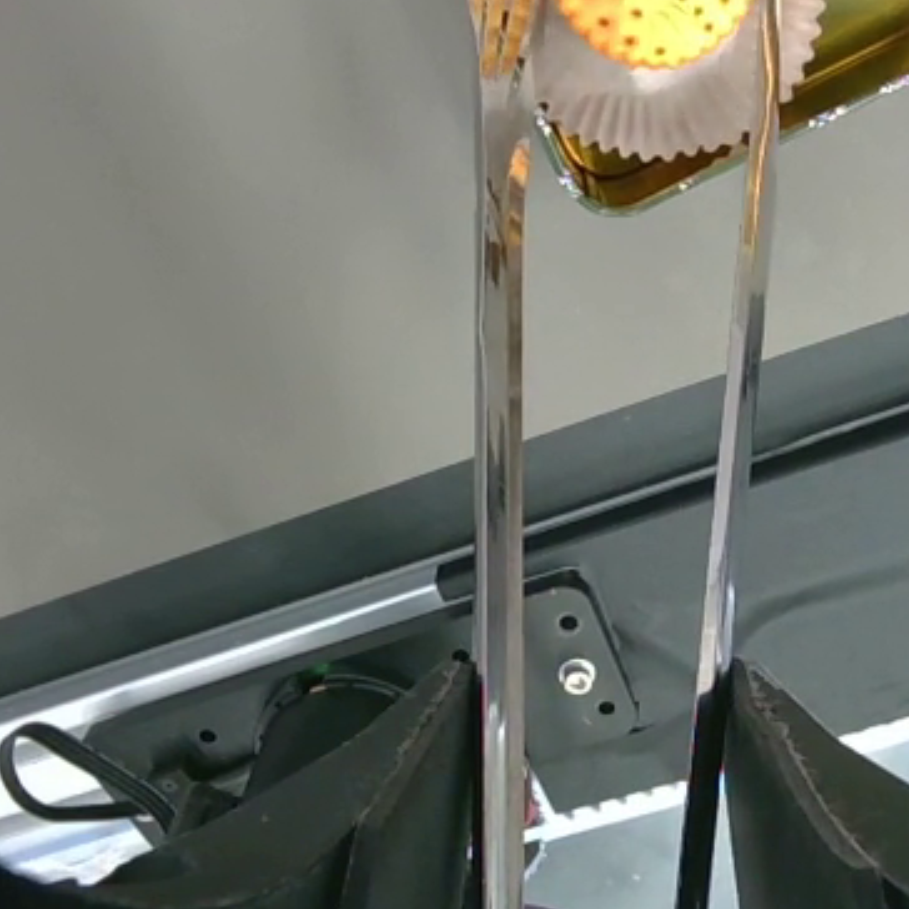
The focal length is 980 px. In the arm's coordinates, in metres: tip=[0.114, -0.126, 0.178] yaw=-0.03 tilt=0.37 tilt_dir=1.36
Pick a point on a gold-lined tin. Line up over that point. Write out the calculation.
Gold-lined tin: pixel (905, 16)
Where the gripper would land: (566, 347)
Offset right in the picture ≈ 0.080 m
Offset up in the picture ≈ 0.088 m
Picture right, in the arm's axes = (cos(yaw), sin(yaw)) = (cos(-0.03), sin(-0.03)) = (1.000, -0.030)
Picture up, in the arm's axes = (-sin(yaw), cos(yaw)) = (0.030, 1.000)
Move = offset right × picture right + offset up × picture up = 0.080 × (1.000, -0.030) + 0.088 × (0.030, 1.000) = (0.083, 0.086) m
Goal = tip + move = (0.114, -0.126) + (0.083, 0.086) = (0.197, -0.040) m
Distance to move = √(0.083² + 0.086²) = 0.120 m
Lined up to begin with (within 0.02 m)? 0.120 ≥ 0.02, so no
